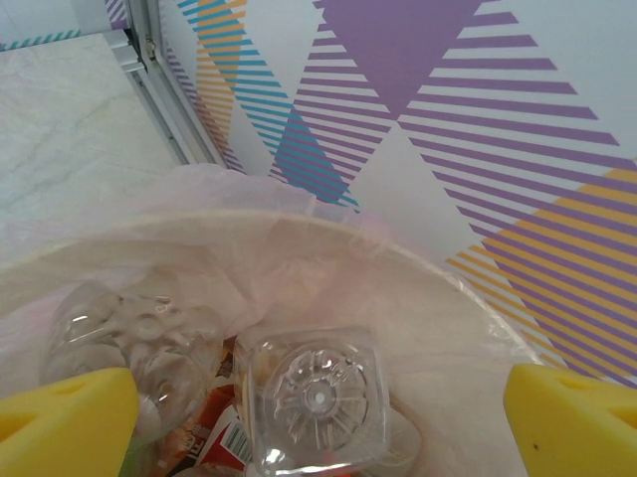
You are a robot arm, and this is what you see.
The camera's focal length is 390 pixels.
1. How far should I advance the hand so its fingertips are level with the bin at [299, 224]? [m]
Looks like 0.068 meters.
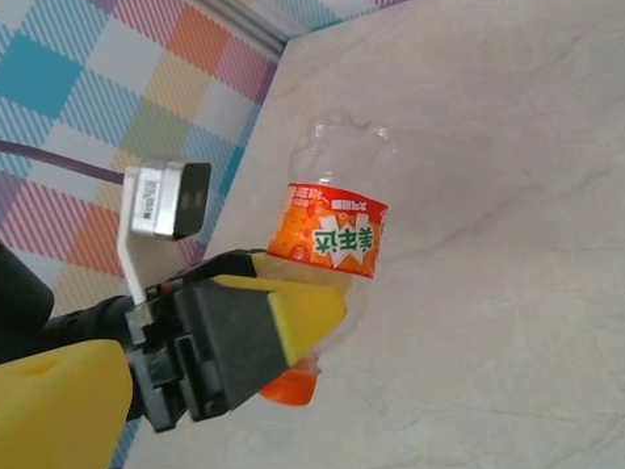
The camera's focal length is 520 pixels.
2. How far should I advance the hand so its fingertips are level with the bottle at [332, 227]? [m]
Looks like 0.151 meters.
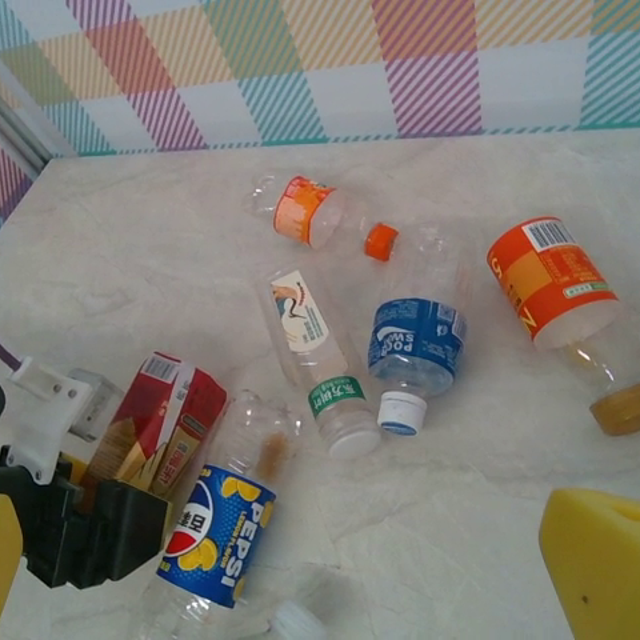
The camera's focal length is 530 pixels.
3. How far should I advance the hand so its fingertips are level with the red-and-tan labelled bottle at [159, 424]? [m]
Looks like 0.250 meters.
